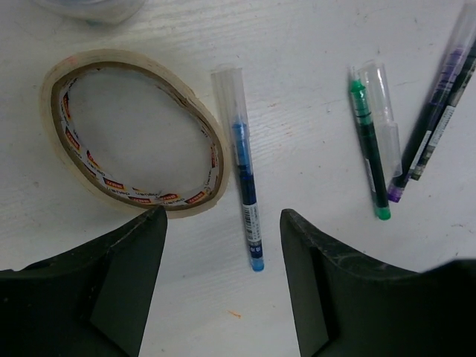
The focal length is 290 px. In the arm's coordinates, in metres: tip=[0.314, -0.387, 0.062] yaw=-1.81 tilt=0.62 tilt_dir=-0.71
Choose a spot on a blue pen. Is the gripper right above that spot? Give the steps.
Blue pen: pixel (245, 179)
Where the gripper would land: (209, 194)
Offset right in the picture ≈ 0.025 m
Offset up in the picture ≈ 0.005 m
Picture right, in the arm's axes = (cos(yaw), sin(yaw)) = (cos(-1.81), sin(-1.81)) = (-0.237, -0.972)
Picture up, in the arm's axes = (-sin(yaw), cos(yaw)) = (0.972, -0.237)
Move = offset right × picture right + offset up × picture up = 0.025 × (-0.237, -0.972) + 0.005 × (0.972, -0.237) = (-0.001, -0.025) m
New position = tip + move = (0.314, -0.387) + (-0.001, -0.025) = (0.313, -0.412) m
Length of the move = √((-0.001)² + (-0.025)²) = 0.025 m
Lined up (within 0.02 m)? 0.025 ≥ 0.02, so no
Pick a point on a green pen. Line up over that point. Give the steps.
Green pen: pixel (370, 156)
Where the gripper would land: (209, 194)
Offset right in the picture ≈ 0.118 m
Offset up in the picture ≈ 0.013 m
Picture right, in the arm's axes = (cos(yaw), sin(yaw)) = (cos(-1.81), sin(-1.81)) = (-0.237, -0.972)
Picture up, in the arm's axes = (-sin(yaw), cos(yaw)) = (0.972, -0.237)
Move = offset right × picture right + offset up × picture up = 0.118 × (-0.237, -0.972) + 0.013 × (0.972, -0.237) = (-0.015, -0.118) m
New position = tip + move = (0.314, -0.387) + (-0.015, -0.118) = (0.299, -0.505) m
Length of the move = √((-0.015)² + (-0.118)²) = 0.119 m
Lined up before the move (within 0.02 m)? 0.119 ≥ 0.02, so no
